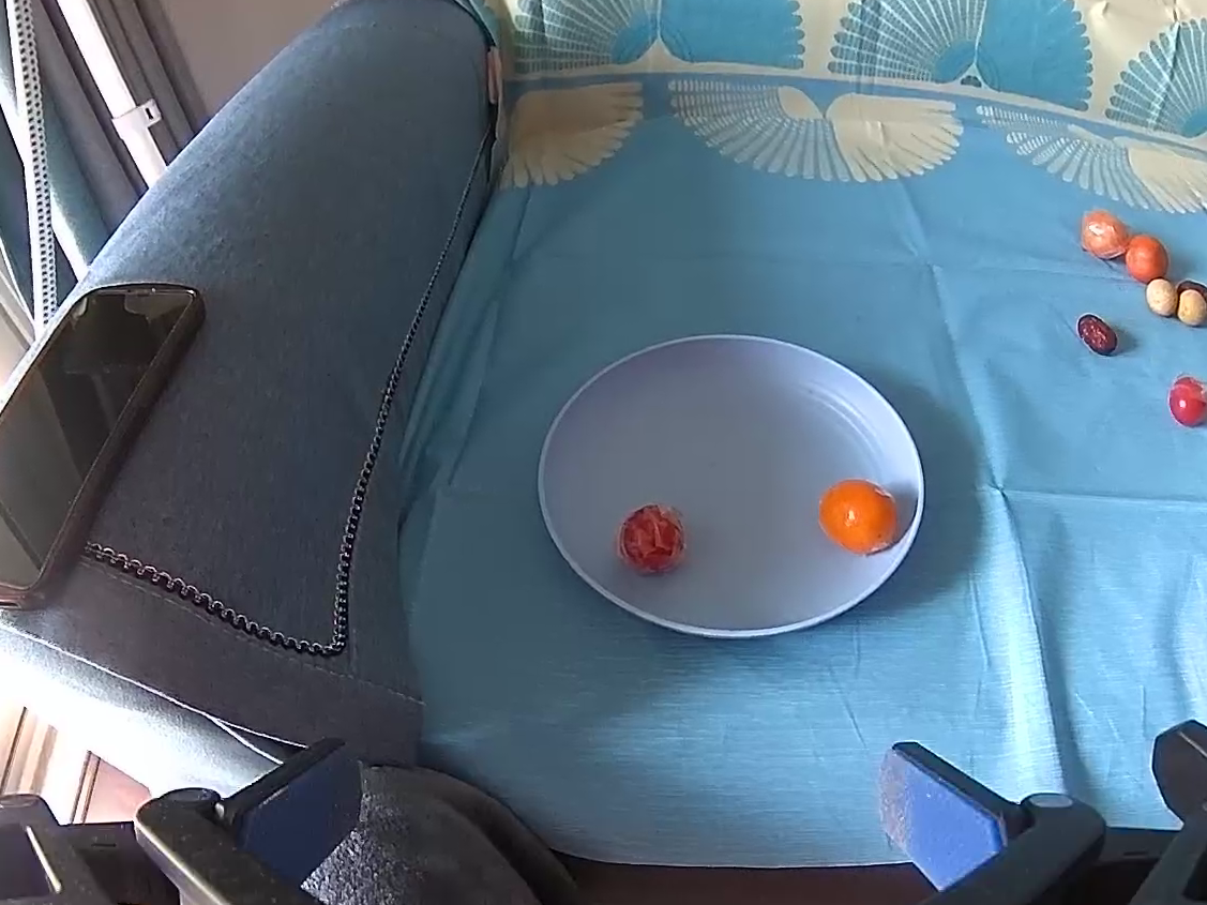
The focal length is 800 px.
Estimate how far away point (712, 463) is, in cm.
43.3
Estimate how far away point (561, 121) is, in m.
0.654
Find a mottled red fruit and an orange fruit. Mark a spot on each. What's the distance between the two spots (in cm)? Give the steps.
Mottled red fruit: at (650, 539), depth ≈ 38.2 cm
Orange fruit: at (859, 514), depth ≈ 37.6 cm
Offset in the image plane ≈ 10.2 cm
Depth offset = 38.2 - 37.6 = 0.6 cm
Total distance = √(offset in the image plane² + depth offset²) = √(10.2² + 0.6²) = 10.2 cm
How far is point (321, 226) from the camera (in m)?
0.395
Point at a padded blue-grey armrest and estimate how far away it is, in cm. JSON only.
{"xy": [234, 587], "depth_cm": 28.8}
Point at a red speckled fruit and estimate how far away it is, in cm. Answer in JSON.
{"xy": [1090, 326], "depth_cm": 46.3}
